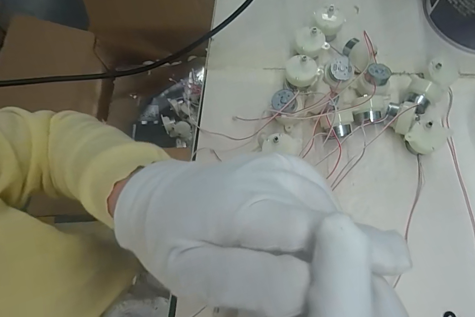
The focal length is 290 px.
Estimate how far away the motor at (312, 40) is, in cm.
31.6
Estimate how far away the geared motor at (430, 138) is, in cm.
28.0
